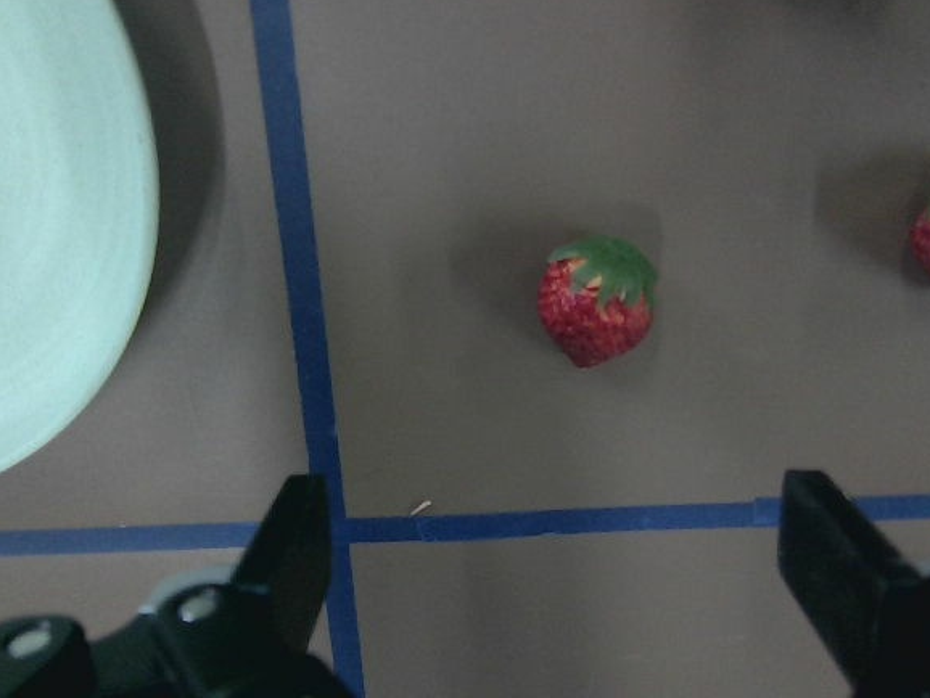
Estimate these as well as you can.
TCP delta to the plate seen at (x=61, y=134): left 121 mm, up 75 mm and forward 41 mm
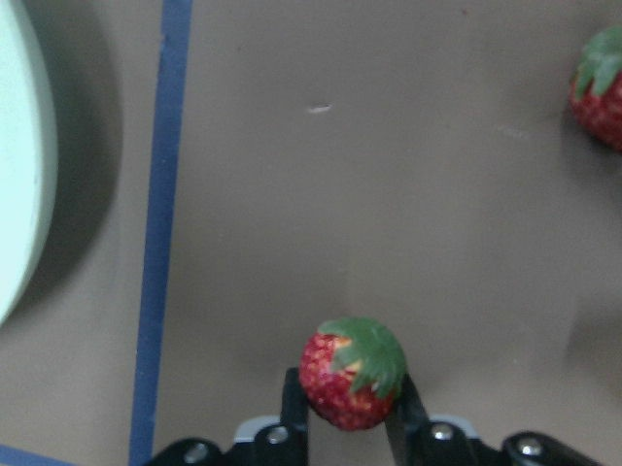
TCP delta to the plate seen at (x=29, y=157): left 99 mm, up 83 mm and back 15 mm
